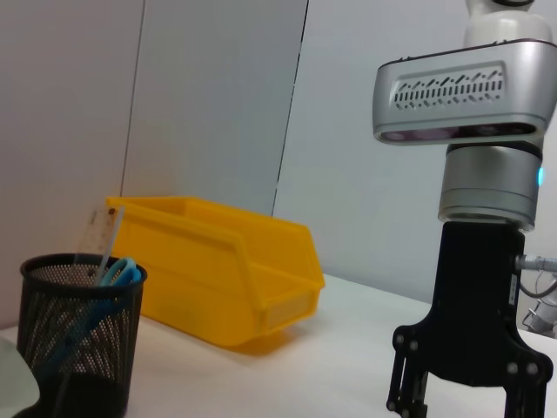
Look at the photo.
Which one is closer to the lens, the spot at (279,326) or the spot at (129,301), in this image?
the spot at (129,301)
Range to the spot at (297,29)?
901 millimetres
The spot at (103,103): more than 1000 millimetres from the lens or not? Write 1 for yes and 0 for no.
0
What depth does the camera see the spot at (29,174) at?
491 millimetres
